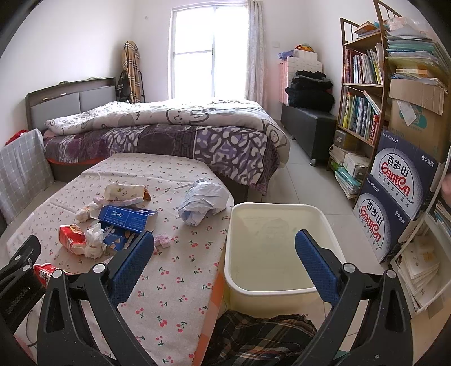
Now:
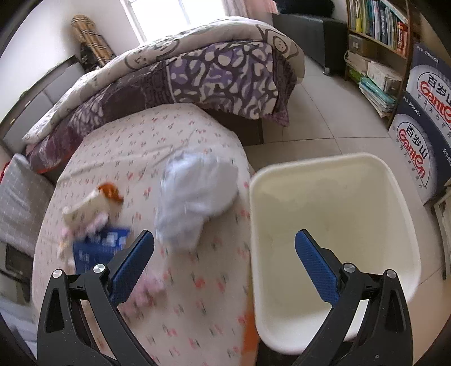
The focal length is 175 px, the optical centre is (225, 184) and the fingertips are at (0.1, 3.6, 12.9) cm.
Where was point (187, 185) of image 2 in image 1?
[205, 191]
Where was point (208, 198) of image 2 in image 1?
[213, 200]
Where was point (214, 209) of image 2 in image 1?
[214, 206]
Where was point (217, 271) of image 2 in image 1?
[206, 239]
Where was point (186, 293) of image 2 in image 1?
[183, 249]
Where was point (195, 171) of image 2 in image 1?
[210, 187]
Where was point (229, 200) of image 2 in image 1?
[221, 207]
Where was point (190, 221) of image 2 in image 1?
[203, 206]
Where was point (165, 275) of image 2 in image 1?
[172, 239]
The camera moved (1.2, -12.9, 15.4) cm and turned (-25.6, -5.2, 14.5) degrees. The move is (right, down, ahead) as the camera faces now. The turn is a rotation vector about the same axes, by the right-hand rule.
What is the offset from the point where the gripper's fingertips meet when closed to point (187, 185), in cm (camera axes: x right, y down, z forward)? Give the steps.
Match in image 1: (205, 191)
Lens distortion: small
Without the rotation = (205, 191) rotated by (25.6, 5.2, -14.5) degrees = (212, 113)
Shift in y = 113 - 185 = -72 px
Pixels from centre = 113 - 184 = -71 px
Depth = (focal length × move down - pixels from centre × move ahead) / shift = (175 × (-12.9) - (-71) × 15.4) / (-72) = (-2257.5 - (-1093.4)) / (-72) = -1164.1 / (-72) = 16.2 cm
Right of the camera = (x - centre x) × depth / focal length = (187 - 225) × 16.2 / 175 = -3.5 cm
Down from the camera = (y - centre y) × depth / focal length = (185 - 184) × 16.2 / 175 = 0.1 cm
From the fingertips = (right, down, depth) - fingertips = (-3.5, 0.1, 16.2) - (0.1, 3.6, 12.9) = (-3.6, -3.5, 3.3) cm
Would the fingertips close on that exact spot? no
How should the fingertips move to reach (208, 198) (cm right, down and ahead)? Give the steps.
Match in image 1: (213, 200)
Lens distortion: small
Without the rotation = (213, 200) rotated by (25.6, 5.2, -14.5) degrees = (223, 121)
Shift in y = 121 - 198 = -77 px
Pixels from centre = 121 - 184 = -63 px
Depth = (focal length × move down - pixels from centre × move ahead) / shift = (175 × (-12.9) - (-63) × 15.4) / (-77) = (-2257.5 - (-970.2)) / (-77) = -1287.3 / (-77) = 16.7 cm
Right of the camera = (x - centre x) × depth / focal length = (208 - 225) × 16.7 / 175 = -1.6 cm
Down from the camera = (y - centre y) × depth / focal length = (198 - 184) × 16.7 / 175 = 1.3 cm
From the fingertips = (right, down, depth) - fingertips = (-1.6, 1.3, 16.7) - (0.1, 3.6, 12.9) = (-1.7, -2.3, 3.8) cm
Would the fingertips close on that exact spot? no
